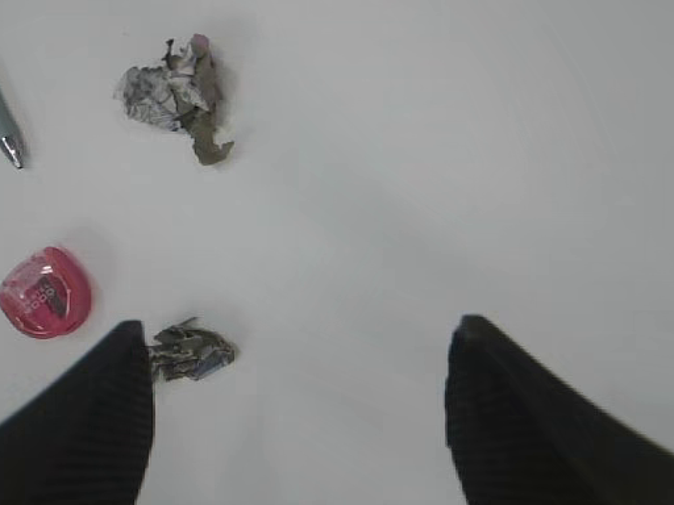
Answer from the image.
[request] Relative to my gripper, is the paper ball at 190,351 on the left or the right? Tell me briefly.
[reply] From the hand's current position, the paper ball at 190,351 is to the left.
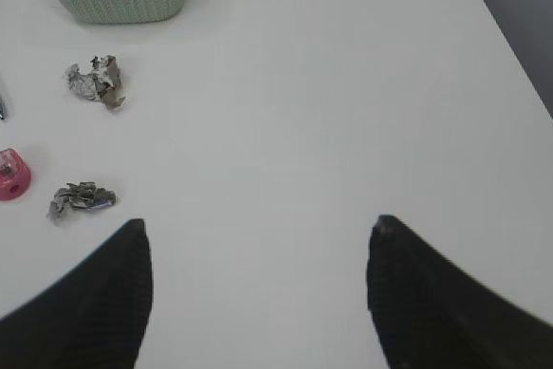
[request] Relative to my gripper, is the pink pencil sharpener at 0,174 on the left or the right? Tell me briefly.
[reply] From the hand's current position, the pink pencil sharpener at 0,174 is to the left.
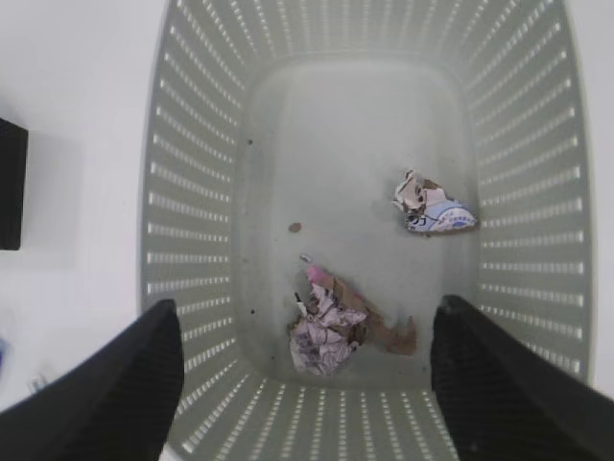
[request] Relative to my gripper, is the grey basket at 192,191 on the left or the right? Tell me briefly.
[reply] From the hand's current position, the grey basket at 192,191 is to the left.
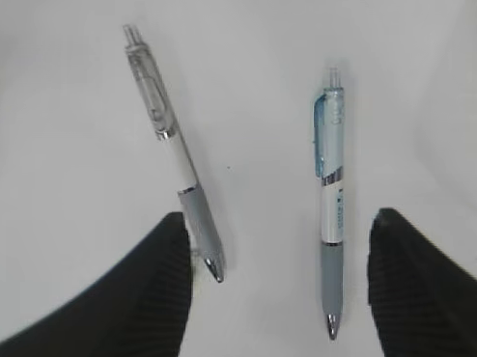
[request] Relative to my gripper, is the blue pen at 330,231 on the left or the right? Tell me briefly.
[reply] From the hand's current position, the blue pen at 330,231 is to the right.
